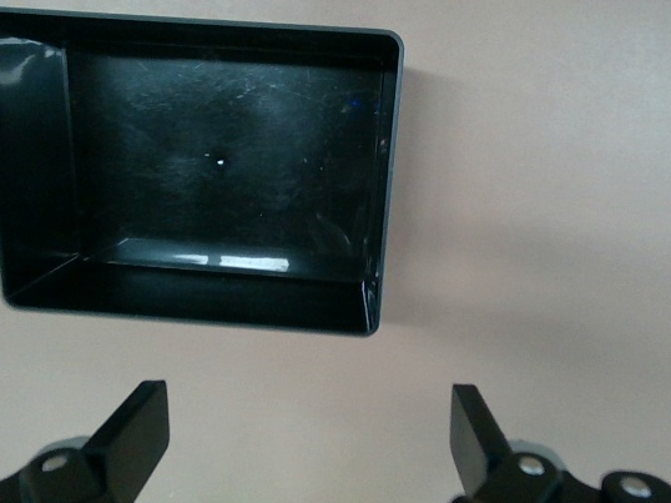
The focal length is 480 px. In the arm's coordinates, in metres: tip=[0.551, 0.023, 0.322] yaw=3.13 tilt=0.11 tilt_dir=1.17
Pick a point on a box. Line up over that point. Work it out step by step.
Box: at (19, 144)
Where the gripper would land: (345, 209)
Offset right in the picture ≈ -0.278 m
Offset up in the picture ≈ 0.073 m
Picture right, in the arm's axes = (cos(yaw), sin(yaw)) = (cos(3.13), sin(3.13)) = (-1.000, 0.012)
Picture up, in the arm's axes = (-sin(yaw), cos(yaw)) = (-0.012, -1.000)
Move = offset right × picture right + offset up × picture up = -0.278 × (-1.000, 0.012) + 0.073 × (-0.012, -1.000) = (0.277, -0.076) m
Target = tip + move = (0.551, 0.023) + (0.277, -0.076) = (0.828, -0.053) m
Length of the move = √(0.277² + (-0.076)²) = 0.287 m
Lined up already (within 0.02 m)? 0.287 ≥ 0.02, so no
